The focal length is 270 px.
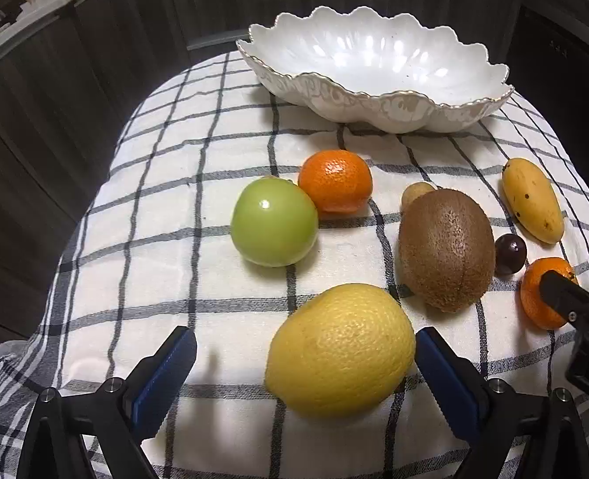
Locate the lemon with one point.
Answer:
(340, 349)

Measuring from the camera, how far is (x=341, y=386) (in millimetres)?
80

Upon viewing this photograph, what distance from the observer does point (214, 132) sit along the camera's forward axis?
0.238 metres

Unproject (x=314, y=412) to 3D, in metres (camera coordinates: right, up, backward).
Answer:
(0.007, -0.062, -0.084)

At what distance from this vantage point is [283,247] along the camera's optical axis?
133 millimetres

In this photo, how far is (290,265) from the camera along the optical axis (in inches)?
6.29

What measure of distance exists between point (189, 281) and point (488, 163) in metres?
0.266

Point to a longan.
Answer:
(413,191)

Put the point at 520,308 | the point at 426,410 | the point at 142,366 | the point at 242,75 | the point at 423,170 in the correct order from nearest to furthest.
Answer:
the point at 142,366, the point at 426,410, the point at 520,308, the point at 423,170, the point at 242,75

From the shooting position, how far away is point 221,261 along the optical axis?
16.4cm

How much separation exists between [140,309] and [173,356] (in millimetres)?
83

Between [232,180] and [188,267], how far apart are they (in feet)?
0.248

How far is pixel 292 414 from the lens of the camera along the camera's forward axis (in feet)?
0.374

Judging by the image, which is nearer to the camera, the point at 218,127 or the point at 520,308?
the point at 520,308

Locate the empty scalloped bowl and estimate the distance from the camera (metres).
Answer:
(475, 105), 0.141 metres

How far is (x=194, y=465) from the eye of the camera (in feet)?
0.325

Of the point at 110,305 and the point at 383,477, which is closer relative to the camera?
the point at 383,477

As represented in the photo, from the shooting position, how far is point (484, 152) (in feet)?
0.673

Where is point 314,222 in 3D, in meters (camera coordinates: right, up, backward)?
(0.010, 0.009, -0.142)

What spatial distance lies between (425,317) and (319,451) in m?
0.092
